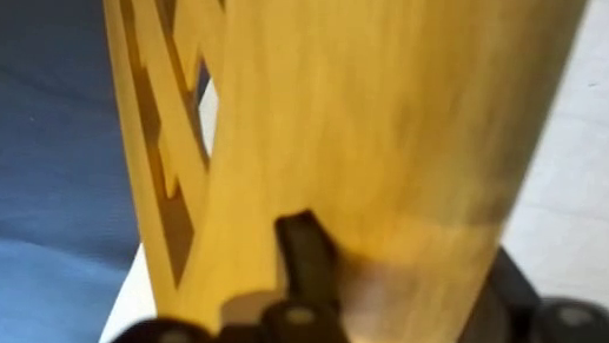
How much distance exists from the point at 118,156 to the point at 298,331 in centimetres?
148.8

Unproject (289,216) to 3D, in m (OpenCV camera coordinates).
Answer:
(-0.003, 0.009, 0.179)

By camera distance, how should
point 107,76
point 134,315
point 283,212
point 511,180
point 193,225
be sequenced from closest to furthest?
point 511,180, point 283,212, point 193,225, point 107,76, point 134,315

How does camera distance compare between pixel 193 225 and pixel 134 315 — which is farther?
pixel 134 315

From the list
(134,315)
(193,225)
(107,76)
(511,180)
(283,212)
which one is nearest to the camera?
(511,180)

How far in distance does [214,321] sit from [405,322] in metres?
0.099

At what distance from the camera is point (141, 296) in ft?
6.328

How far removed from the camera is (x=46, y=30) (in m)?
1.339

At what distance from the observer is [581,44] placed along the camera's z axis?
1.396 metres

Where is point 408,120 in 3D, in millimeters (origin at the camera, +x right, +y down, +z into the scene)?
(16, -8, 137)

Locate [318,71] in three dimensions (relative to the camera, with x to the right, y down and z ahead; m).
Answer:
(0.002, -0.019, 0.161)

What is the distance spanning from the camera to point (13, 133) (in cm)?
151.9

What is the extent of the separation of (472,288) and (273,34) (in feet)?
0.215

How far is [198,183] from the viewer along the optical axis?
0.259 m

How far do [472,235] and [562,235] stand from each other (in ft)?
5.547

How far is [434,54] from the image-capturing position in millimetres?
129

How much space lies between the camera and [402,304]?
153mm

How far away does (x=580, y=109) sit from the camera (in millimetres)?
1504

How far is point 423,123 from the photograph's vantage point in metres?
0.135

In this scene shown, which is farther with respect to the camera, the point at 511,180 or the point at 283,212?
the point at 283,212

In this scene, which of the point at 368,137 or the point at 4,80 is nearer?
the point at 368,137

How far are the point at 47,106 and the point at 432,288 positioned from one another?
140.9cm

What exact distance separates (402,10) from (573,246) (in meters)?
1.750
